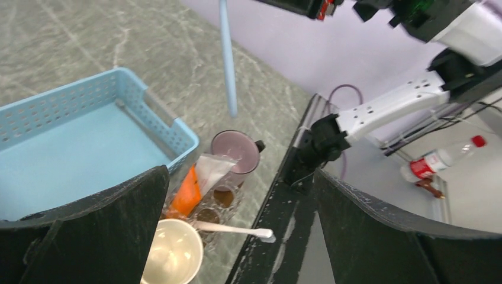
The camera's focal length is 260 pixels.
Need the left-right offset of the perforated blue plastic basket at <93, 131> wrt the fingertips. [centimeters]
Left by 28.5 centimeters
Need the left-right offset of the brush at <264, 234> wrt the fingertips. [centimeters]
Right by 2.2 centimeters
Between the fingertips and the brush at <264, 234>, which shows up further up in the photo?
The fingertips
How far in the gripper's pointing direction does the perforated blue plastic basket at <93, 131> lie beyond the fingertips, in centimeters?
22.7 centimeters
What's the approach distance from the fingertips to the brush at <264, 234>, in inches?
1.0 inches
